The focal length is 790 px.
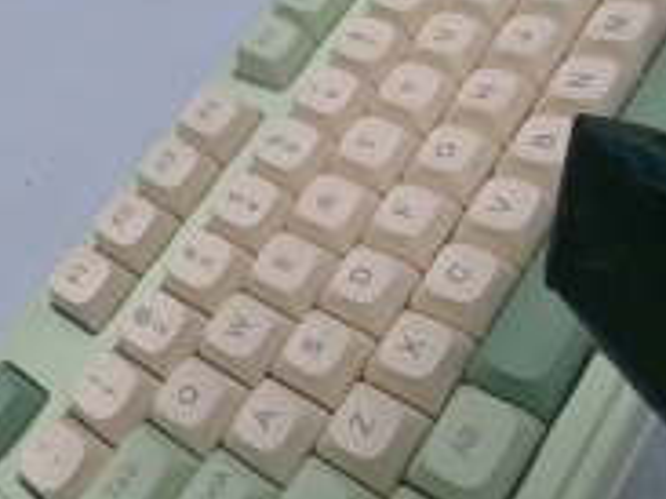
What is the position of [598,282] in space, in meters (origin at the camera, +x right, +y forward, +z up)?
(0.031, 0.101, -0.004)

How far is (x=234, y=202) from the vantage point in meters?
0.197

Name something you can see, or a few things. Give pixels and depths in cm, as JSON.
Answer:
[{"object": "keyboard", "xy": [464, 52], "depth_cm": 20.6}]

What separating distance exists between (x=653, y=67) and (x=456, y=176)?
0.167 feet

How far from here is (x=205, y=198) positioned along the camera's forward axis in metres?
0.208

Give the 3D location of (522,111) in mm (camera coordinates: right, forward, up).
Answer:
(44, 195, 33)

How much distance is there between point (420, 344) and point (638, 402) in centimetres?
4.1

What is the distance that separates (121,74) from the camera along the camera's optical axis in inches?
11.85

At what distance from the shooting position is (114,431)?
0.176 metres

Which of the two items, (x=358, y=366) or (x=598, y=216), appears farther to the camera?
(x=358, y=366)

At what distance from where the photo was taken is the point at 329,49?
225 mm

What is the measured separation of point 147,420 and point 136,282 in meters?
0.038

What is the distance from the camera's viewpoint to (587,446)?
156 millimetres

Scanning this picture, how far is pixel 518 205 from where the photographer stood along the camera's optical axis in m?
0.177

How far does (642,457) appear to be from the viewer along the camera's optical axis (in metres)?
0.171

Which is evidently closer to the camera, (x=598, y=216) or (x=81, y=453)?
(x=598, y=216)

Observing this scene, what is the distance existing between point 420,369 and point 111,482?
7.0 cm

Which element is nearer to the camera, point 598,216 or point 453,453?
point 598,216
